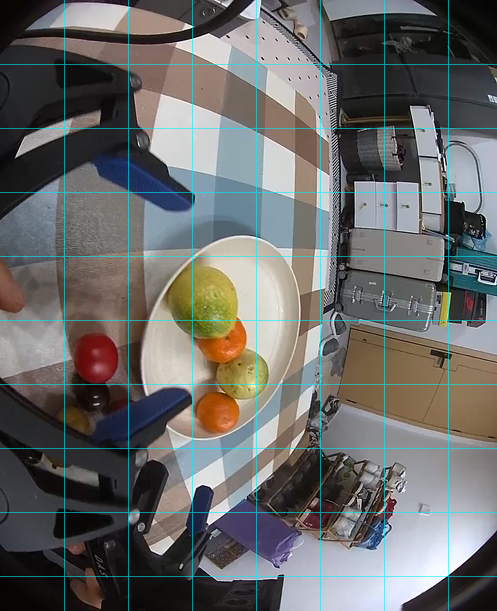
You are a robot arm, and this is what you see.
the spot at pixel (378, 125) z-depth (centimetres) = 128
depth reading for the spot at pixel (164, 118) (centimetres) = 13
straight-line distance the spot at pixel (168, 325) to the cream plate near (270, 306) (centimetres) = 13
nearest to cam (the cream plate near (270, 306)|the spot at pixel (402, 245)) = cream plate near (270, 306)
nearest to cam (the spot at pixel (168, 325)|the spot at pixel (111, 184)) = spot at pixel (111, 184)
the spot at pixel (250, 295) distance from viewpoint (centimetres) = 24
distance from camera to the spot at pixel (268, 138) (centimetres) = 22
